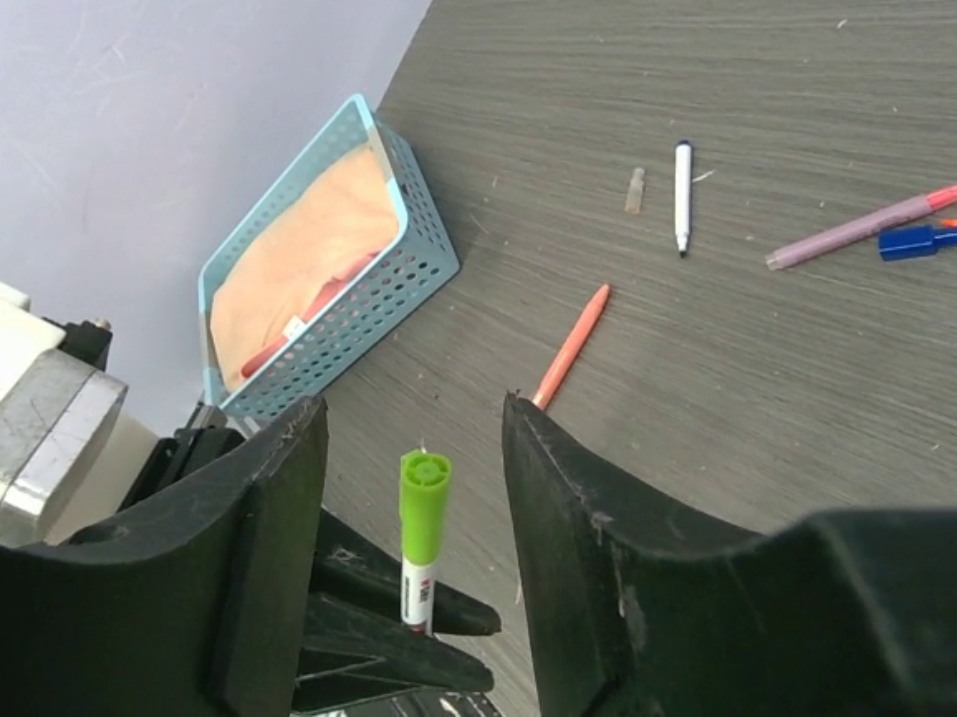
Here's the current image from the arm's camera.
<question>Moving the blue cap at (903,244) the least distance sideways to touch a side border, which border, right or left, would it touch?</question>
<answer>right</answer>
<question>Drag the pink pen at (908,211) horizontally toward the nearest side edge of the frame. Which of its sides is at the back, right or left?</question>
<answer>left</answer>
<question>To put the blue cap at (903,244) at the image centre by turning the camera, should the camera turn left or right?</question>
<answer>right</answer>
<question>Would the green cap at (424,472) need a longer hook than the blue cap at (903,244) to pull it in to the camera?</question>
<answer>no</answer>
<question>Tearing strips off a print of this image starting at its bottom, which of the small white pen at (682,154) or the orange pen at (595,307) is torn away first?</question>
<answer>the orange pen</answer>
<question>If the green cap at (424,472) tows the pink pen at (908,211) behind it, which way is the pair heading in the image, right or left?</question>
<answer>left</answer>
